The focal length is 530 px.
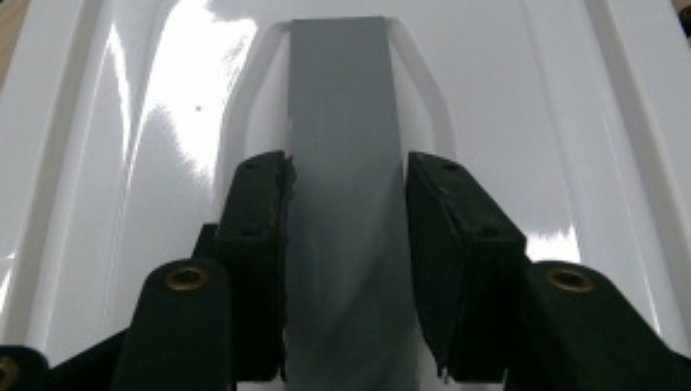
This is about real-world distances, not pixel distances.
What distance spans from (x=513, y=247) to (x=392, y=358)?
0.106 feet

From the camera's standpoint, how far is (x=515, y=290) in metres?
0.077

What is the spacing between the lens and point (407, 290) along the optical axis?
100 mm

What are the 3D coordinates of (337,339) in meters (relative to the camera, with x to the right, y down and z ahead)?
(-0.002, 0.026, 0.095)

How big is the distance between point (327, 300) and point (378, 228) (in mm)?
19

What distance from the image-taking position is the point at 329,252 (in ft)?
0.340

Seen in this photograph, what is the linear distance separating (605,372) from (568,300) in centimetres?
1.3

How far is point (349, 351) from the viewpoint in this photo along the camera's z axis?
0.095 m

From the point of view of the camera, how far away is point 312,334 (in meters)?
0.095

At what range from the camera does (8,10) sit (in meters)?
0.378

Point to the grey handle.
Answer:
(341,109)

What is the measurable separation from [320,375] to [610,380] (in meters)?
0.050

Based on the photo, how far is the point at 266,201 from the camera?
0.288 ft

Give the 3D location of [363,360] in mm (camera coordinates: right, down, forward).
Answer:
(3, 29, 94)

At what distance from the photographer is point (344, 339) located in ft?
0.314
